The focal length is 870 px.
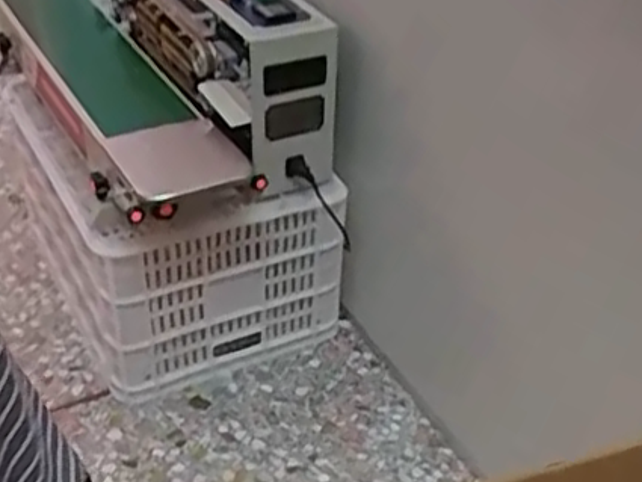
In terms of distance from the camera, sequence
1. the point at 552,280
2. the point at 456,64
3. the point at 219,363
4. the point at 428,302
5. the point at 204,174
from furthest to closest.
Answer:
1. the point at 219,363
2. the point at 428,302
3. the point at 204,174
4. the point at 552,280
5. the point at 456,64

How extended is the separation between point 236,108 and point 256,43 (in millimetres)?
123

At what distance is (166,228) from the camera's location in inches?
52.60

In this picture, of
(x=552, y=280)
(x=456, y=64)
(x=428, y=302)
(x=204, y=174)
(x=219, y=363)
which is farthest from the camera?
(x=219, y=363)

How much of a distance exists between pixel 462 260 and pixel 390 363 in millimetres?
364

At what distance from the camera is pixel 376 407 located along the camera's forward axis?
143.7 cm

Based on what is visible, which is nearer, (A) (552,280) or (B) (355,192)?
(A) (552,280)

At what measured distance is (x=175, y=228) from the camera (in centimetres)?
134.5

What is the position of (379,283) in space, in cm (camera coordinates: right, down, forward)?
(9.8, 7.1, 144.4)

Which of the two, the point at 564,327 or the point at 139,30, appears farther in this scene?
the point at 139,30

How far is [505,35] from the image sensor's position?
2.654ft

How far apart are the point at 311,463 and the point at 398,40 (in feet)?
2.13

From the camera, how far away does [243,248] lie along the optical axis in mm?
1380

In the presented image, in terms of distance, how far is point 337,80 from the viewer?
1.32 meters

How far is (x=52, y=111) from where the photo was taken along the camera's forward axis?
4.864 ft

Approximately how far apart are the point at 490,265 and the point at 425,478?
39.2cm

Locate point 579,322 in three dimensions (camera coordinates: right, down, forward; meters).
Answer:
(0.342, 0.108, 1.125)

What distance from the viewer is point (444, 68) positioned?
39.48 inches

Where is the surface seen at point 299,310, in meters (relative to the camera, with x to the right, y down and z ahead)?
(-0.037, 0.122, 1.523)

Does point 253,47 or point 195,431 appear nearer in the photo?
point 253,47

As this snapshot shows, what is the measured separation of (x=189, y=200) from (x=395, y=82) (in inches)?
14.73

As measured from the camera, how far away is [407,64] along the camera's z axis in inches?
43.78

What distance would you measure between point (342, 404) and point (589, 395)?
41.2 centimetres
